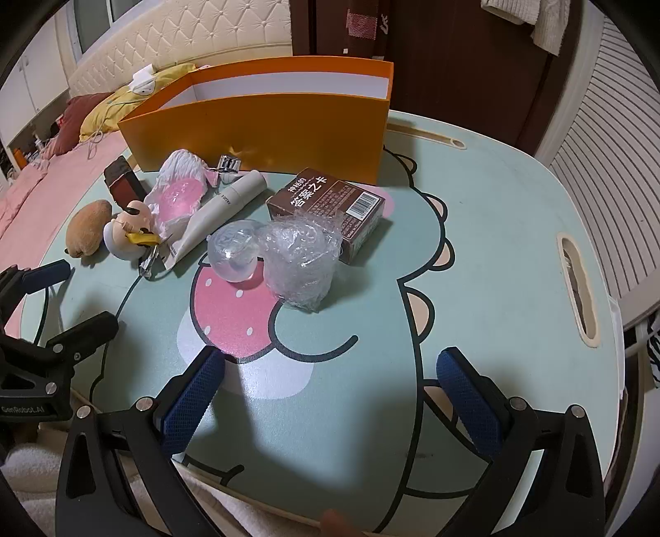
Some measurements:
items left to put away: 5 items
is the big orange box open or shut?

the big orange box is open at the top.

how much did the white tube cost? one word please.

unknown

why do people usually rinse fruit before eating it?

people rinse fruit to wash off dirt, germs and residue.

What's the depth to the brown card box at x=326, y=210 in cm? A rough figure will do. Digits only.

13

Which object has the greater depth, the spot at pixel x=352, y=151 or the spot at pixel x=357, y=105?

spot at pixel x=352, y=151

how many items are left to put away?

there are 5 items left to put away.

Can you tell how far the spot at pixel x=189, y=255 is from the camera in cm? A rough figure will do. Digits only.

14

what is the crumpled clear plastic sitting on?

it's sitting on the light green table with the cartoon drawing.

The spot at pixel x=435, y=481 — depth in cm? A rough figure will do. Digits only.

8

